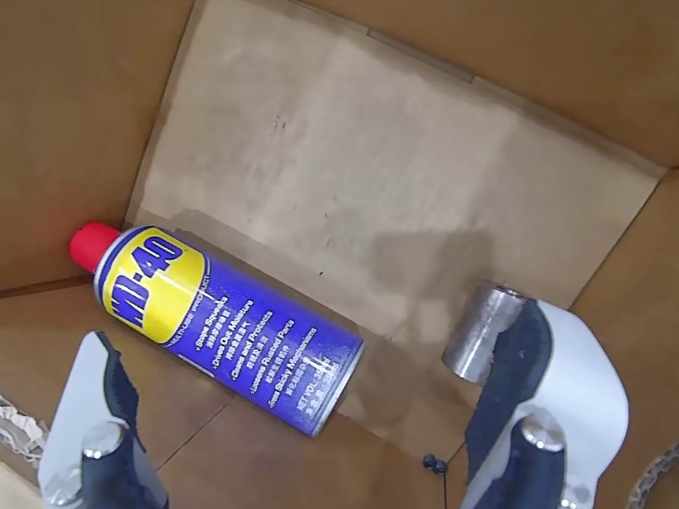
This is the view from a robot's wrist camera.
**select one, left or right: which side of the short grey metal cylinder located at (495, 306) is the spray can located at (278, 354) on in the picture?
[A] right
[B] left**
B

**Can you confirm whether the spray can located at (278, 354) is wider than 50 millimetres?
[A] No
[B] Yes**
B

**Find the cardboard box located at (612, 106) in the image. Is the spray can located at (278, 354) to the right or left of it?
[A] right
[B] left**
B

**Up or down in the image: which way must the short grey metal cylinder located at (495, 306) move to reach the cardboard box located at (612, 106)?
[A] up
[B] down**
A

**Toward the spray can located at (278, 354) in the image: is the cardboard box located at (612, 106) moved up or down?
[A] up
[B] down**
B

